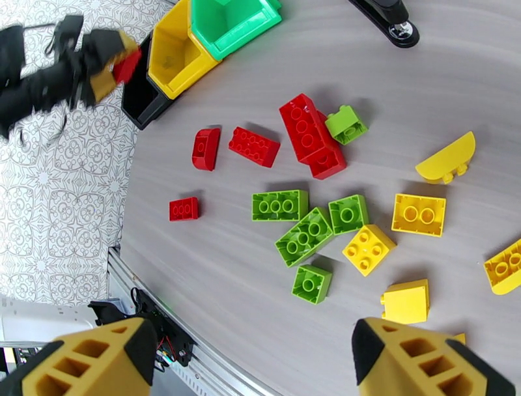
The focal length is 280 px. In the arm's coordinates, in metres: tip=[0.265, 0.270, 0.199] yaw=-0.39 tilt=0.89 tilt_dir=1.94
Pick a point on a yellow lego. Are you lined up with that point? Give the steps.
Yellow lego: at (370, 246)
Going straight down, the gripper lands at: (392, 270)
Offset right in the picture ≈ -0.010 m
Offset up in the picture ≈ 0.025 m
Picture right, in the arm's axes = (cos(yaw), sin(yaw)) = (cos(-0.39), sin(-0.39)) = (0.925, -0.380)
Picture up, in the arm's axes = (-sin(yaw), cos(yaw)) = (0.380, 0.925)
Move = offset right × picture right + offset up × picture up = -0.010 × (0.925, -0.380) + 0.025 × (0.380, 0.925) = (0.000, 0.027) m
Target = tip + move = (0.265, 0.270) + (0.000, 0.027) = (0.265, 0.297) m
Length of the move = √(0.000² + 0.027²) = 0.027 m
Lined up (within 0.02 m)? 0.027 ≥ 0.02, so no
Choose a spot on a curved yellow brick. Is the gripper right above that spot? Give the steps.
Curved yellow brick: at (452, 158)
Going straight down, the gripper lands at: (392, 270)
Offset right in the picture ≈ 0.068 m
Offset up in the picture ≈ 0.091 m
Picture right, in the arm's axes = (cos(yaw), sin(yaw)) = (cos(-0.39), sin(-0.39)) = (0.925, -0.380)
Picture up, in the arm's axes = (-sin(yaw), cos(yaw)) = (0.380, 0.925)
Move = offset right × picture right + offset up × picture up = 0.068 × (0.925, -0.380) + 0.091 × (0.380, 0.925) = (0.097, 0.058) m
Target = tip + move = (0.265, 0.270) + (0.097, 0.058) = (0.362, 0.328) m
Length of the move = √(0.097² + 0.058²) = 0.113 m
Lined up (within 0.02 m)? 0.113 ≥ 0.02, so no
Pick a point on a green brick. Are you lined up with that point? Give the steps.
Green brick: at (275, 205)
Going straight down, the gripper lands at: (392, 270)
Offset right in the picture ≈ -0.121 m
Offset up in the picture ≈ 0.069 m
Picture right, in the arm's axes = (cos(yaw), sin(yaw)) = (cos(-0.39), sin(-0.39)) = (0.925, -0.380)
Picture up, in the arm's axes = (-sin(yaw), cos(yaw)) = (0.380, 0.925)
Move = offset right × picture right + offset up × picture up = -0.121 × (0.925, -0.380) + 0.069 × (0.380, 0.925) = (-0.086, 0.110) m
Target = tip + move = (0.265, 0.270) + (-0.086, 0.110) = (0.179, 0.380) m
Length of the move = √((-0.086)² + 0.110²) = 0.140 m
Lined up (within 0.02 m)? 0.140 ≥ 0.02, so no
